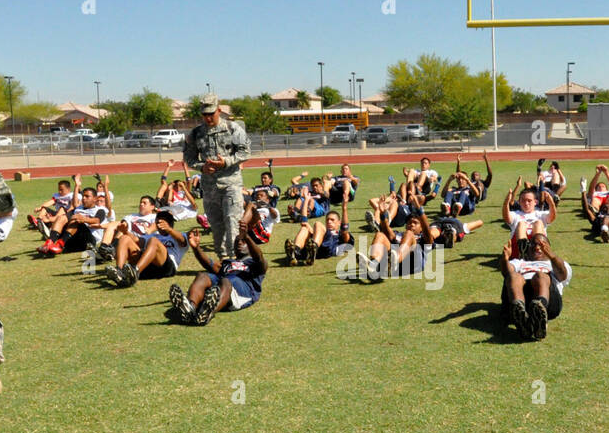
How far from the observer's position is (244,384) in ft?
23.5

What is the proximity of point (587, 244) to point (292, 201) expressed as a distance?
6922mm

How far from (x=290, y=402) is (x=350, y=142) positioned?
4457cm

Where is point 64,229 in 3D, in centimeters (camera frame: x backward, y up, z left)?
(-1461, -24, 380)

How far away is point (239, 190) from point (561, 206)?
9483 mm

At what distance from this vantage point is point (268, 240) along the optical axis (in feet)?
48.2

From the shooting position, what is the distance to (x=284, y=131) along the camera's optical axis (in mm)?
79677

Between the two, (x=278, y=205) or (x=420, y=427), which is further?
(x=278, y=205)

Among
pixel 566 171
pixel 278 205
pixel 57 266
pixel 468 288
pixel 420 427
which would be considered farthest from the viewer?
pixel 566 171

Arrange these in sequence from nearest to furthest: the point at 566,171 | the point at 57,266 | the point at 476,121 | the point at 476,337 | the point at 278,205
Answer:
the point at 476,337, the point at 57,266, the point at 278,205, the point at 566,171, the point at 476,121

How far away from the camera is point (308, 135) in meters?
52.1

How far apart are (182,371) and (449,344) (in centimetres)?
245

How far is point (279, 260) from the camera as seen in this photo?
1331 centimetres

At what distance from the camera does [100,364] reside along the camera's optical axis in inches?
310

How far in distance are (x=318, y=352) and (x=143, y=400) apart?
6.06ft

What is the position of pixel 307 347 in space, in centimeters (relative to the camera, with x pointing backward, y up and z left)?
(-827, -123, -3)

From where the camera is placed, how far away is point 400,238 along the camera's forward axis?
12183 mm

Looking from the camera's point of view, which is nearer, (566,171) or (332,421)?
(332,421)

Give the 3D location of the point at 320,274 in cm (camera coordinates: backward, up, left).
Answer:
(-1213, -80, -22)

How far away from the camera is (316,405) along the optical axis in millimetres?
6555

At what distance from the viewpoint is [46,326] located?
9491 mm

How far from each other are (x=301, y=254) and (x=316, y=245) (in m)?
0.27

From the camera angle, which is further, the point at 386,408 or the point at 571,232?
the point at 571,232
